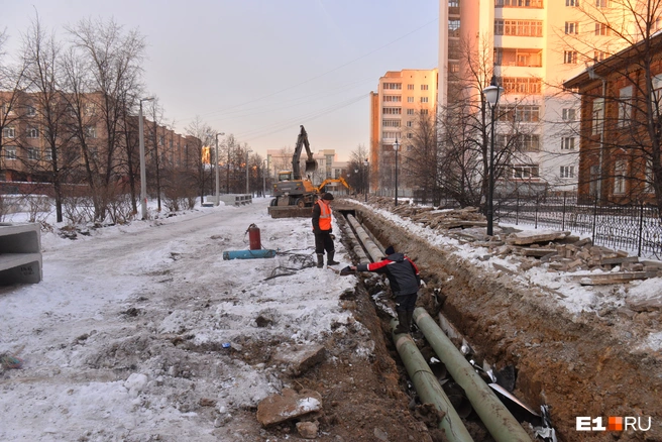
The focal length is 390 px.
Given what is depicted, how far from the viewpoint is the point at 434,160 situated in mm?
18094

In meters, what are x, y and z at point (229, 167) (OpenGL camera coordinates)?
(-14.87, 7.92, -56.66)

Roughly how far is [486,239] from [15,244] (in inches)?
393

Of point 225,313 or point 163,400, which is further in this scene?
point 225,313

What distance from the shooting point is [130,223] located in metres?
17.5

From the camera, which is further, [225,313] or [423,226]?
[423,226]

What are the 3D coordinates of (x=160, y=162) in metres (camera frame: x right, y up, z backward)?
(-13.48, 4.60, -30.62)

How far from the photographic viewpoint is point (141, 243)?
41.5ft

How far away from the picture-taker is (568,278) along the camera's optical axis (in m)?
6.03

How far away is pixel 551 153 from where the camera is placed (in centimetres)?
890

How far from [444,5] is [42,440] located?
2309 inches

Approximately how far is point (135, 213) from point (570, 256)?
20974mm

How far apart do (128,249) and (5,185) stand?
10.0 meters

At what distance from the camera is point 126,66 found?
20531 mm

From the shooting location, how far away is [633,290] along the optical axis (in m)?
5.16

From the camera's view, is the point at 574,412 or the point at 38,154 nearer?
the point at 574,412

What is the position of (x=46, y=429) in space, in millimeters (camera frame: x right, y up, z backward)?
(-2047, -1501, -2783)

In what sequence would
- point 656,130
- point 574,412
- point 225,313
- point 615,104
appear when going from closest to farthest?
point 574,412, point 225,313, point 656,130, point 615,104

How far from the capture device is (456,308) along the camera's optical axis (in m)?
7.50

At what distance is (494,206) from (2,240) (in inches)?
616

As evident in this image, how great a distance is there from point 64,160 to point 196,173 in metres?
25.1

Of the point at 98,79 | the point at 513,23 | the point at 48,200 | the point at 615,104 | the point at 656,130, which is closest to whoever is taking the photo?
the point at 656,130

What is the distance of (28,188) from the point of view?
56.1 ft
